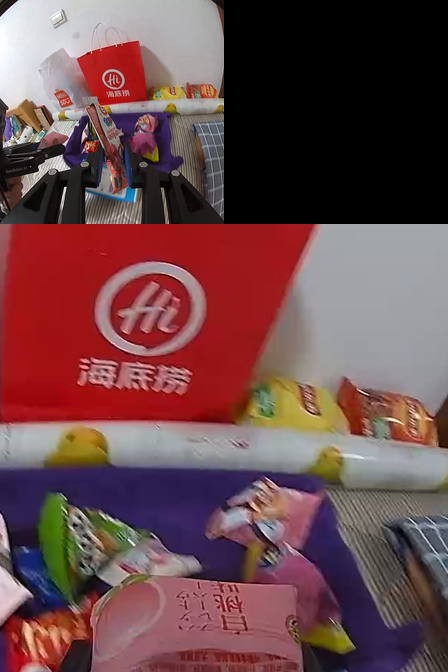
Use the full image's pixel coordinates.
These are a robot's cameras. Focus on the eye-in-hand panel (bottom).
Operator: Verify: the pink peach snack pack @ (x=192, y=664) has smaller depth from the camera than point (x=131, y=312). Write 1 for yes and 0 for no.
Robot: 1
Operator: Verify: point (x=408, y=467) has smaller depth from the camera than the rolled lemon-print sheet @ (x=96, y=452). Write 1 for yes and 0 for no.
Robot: 0
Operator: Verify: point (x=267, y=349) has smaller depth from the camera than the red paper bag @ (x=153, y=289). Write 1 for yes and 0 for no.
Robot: 0
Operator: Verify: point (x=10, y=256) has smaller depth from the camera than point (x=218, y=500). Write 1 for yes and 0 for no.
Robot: 1
